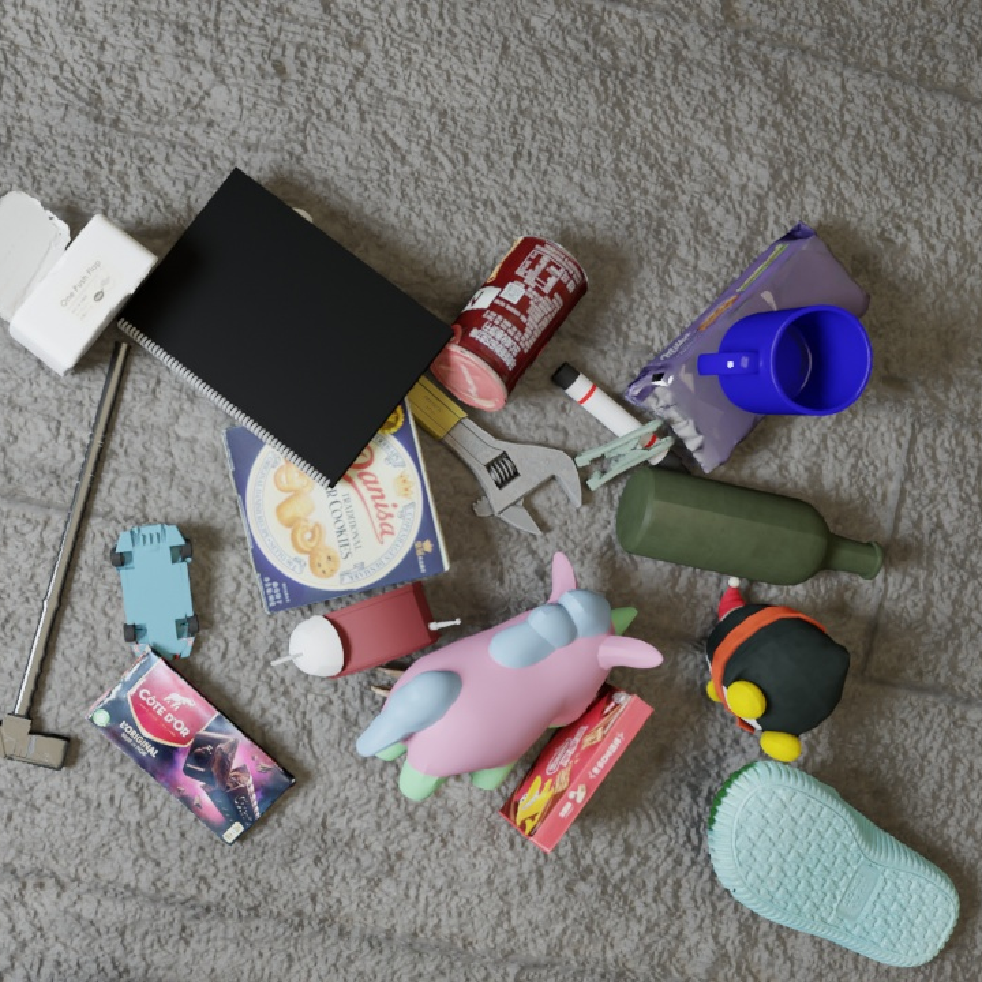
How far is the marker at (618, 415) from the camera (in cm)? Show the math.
Edges: (557, 367), (678, 468)
Real span across the line of sight: about 12.7 cm
Apparent span = sqrt((678 - 557)^2 + (468 - 367)^2) = 158 px
Focal length: about 1250 px
Distance = focal length * real span / apparent span = 1250 * 12.7 / 158 = 100.5 cm
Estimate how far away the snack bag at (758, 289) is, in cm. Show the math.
Edges: (833, 256), (670, 428)
Real span across the line of sight: about 18.9 cm
Apparent span = sqrt((833 - 670)^2 + (428 - 256)^2) = 237 px
Distance = focal length * real span / apparent span = 1250 * 18.9 / 237 = 99.7 cm
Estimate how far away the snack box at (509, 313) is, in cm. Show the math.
Edges: (563, 246), (454, 397)
Real span across the line of sight: about 14.2 cm
Apparent span = sqrt((563 - 454)^2 + (397 - 246)^2) = 186 px
Distance = focal length * real span / apparent span = 1250 * 14.2 / 186 = 95.4 cm
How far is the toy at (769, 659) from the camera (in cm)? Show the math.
Edges: (707, 639), (837, 705)
Real span across the line of sight: about 11.4 cm
Apparent span = sqrt((837 - 707)^2 + (705 - 639)^2) = 146 px
Distance = focal length * real span / apparent span = 1250 * 11.4 / 146 = 97.6 cm
